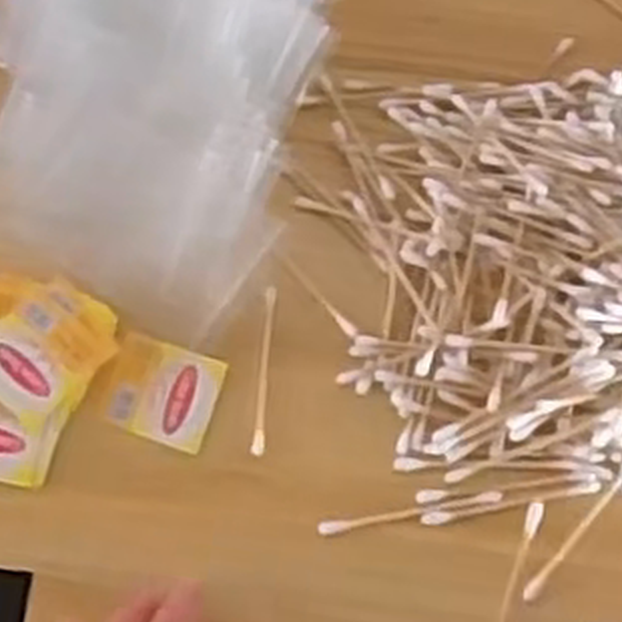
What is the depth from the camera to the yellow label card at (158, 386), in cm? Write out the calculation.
Edge pixels: (109, 373), (215, 409)
Physical size across the line of sight ~ 4.5 cm
Size in pixels = sqrt((215 - 109)**2 + (409 - 373)**2) = 112 px
Focal length ~ 1250 px
Depth = focal length * physical size / size in pixels = 1250 * 4.5 / 112 = 50.2 cm
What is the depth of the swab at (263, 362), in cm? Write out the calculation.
Edge pixels: (272, 286), (256, 458)
Physical size across the line of sight ~ 7.0 cm
Size in pixels = sqrt((272 - 256)**2 + (458 - 286)**2) = 173 px
Depth = focal length * physical size / size in pixels = 1250 * 7.0 / 173 = 50.6 cm
